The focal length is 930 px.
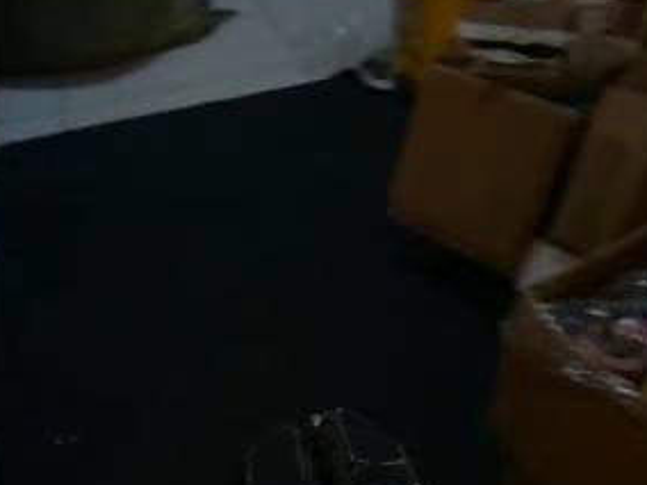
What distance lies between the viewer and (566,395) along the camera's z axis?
2.630 feet

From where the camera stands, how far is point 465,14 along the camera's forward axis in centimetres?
131.5

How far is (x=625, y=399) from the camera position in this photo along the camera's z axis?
745 millimetres

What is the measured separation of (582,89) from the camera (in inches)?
48.24

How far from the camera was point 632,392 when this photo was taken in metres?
0.748

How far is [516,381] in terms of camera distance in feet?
2.843

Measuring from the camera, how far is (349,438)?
0.303 ft

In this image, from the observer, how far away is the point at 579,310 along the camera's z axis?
797 mm

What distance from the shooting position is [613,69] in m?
1.229
